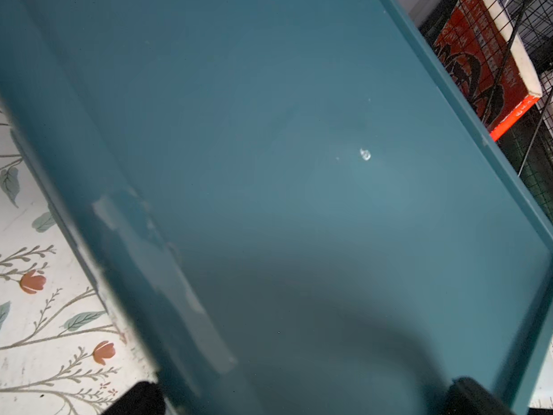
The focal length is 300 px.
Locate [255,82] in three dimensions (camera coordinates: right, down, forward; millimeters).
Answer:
(-7, -40, 107)

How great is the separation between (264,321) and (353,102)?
0.093m

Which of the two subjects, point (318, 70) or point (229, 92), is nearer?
point (229, 92)

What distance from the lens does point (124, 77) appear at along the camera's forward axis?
3.36 inches

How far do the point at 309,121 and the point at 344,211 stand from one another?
34 millimetres

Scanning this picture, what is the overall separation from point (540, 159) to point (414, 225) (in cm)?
40.7

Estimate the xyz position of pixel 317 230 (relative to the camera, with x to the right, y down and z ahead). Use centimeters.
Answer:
(1.3, 0.7, 9.6)

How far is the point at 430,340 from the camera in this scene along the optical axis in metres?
0.099

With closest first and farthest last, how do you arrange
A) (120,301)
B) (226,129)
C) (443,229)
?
1. (120,301)
2. (226,129)
3. (443,229)

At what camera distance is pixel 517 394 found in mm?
102

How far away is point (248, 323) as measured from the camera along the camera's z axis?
7.6cm

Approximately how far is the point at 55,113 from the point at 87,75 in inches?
0.58

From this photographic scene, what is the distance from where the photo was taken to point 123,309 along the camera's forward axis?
0.219 feet

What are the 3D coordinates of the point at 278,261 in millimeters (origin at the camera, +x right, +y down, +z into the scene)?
(1, 15, 86)

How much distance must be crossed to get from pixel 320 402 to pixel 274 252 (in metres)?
0.039

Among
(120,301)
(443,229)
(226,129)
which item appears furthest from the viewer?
(443,229)

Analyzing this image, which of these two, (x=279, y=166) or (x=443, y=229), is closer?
(x=279, y=166)

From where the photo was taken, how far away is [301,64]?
0.123 m

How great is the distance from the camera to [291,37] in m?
0.126

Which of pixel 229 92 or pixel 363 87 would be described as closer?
pixel 229 92

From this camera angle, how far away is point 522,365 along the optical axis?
0.111 m

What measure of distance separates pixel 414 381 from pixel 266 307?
5.5 centimetres

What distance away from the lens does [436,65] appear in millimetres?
171
